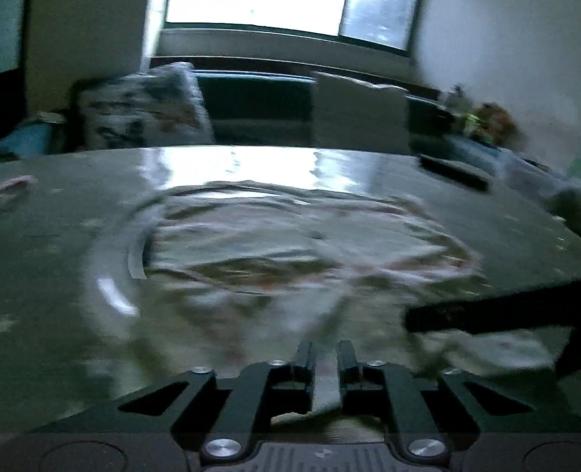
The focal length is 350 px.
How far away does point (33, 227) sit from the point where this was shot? About 12.8 inches.
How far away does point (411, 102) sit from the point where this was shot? About 79.3 inches.
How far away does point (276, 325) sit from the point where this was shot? About 8.8 inches.
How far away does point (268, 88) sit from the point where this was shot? About 71.8 inches.
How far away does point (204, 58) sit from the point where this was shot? About 80.9 inches.
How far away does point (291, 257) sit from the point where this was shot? About 12.9 inches.
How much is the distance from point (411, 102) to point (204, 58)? About 54.4 inches.
